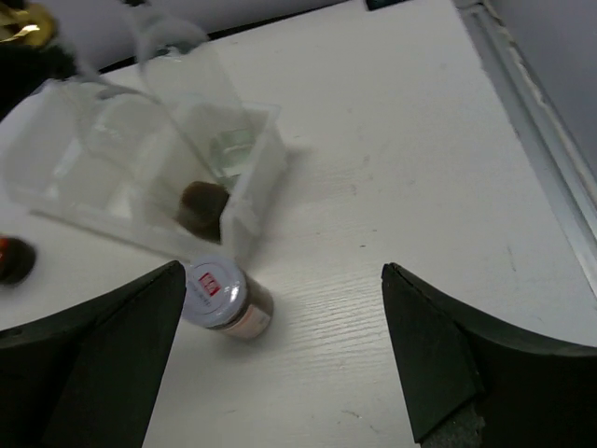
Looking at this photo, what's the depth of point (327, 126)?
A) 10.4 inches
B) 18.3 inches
B
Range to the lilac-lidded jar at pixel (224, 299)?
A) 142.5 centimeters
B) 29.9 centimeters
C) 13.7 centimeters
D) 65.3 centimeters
B
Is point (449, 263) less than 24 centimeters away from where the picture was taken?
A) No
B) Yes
A
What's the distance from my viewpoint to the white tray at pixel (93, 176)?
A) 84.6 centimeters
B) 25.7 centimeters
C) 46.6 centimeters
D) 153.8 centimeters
C
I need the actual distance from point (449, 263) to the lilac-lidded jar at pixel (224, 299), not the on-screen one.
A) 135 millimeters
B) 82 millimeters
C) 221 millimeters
C
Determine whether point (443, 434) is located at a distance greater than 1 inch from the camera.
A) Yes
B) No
A
